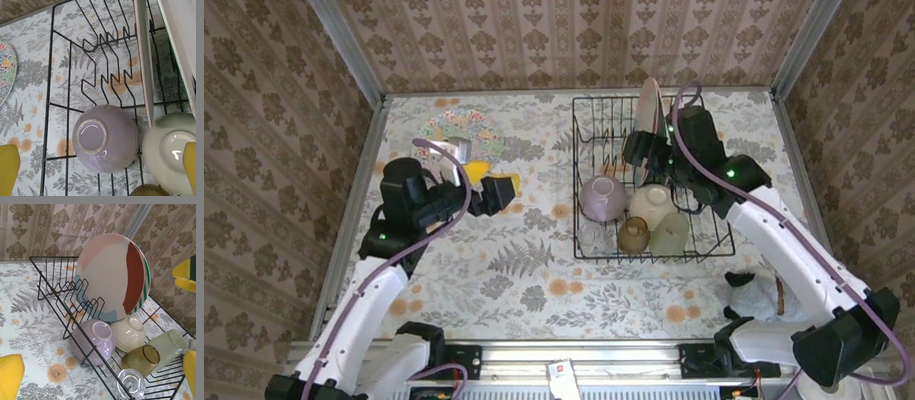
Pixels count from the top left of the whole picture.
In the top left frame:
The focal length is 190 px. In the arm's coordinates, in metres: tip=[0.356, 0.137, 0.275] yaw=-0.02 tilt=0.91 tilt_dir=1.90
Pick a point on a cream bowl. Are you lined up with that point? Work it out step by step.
Cream bowl: pixel (179, 150)
Spot straight below the gripper: (154, 156)
Offset right in the image ≈ 0.031 m
Offset up in the image ≈ 0.005 m
Image right, in the arm's axes = (cos(yaw), sin(yaw)) = (cos(-0.02), sin(-0.02)) = (1.000, -0.020)
Image up, in the arm's axes = (-sin(yaw), cos(yaw)) = (0.020, 1.000)
Move = offset right · image right + offset up · image up = 0.031 · (1.000, -0.020) + 0.005 · (0.020, 1.000) = (0.031, 0.004) m
Target = tip + move = (0.356, 0.137) + (0.031, 0.004) = (0.387, 0.141) m
Distance to move = √(0.031² + 0.004²) = 0.031 m
Lined up (within 0.02 m)? 0.031 ≥ 0.02, so no
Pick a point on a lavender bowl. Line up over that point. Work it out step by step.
Lavender bowl: pixel (104, 138)
Spot straight below the gripper: (154, 156)
Offset right in the image ≈ -0.064 m
Offset up in the image ≈ 0.024 m
Image right, in the arm's axes = (cos(yaw), sin(yaw)) = (cos(-0.02), sin(-0.02)) = (1.000, -0.020)
Image up, in the arm's axes = (-sin(yaw), cos(yaw)) = (0.020, 1.000)
Move = offset right · image right + offset up · image up = -0.064 · (1.000, -0.020) + 0.024 · (0.020, 1.000) = (-0.064, 0.025) m
Target = tip + move = (0.356, 0.137) + (-0.064, 0.025) = (0.292, 0.162) m
Distance to move = √((-0.064)² + 0.025²) = 0.069 m
Lined up before the move (within 0.02 m)? 0.069 ≥ 0.02, so no
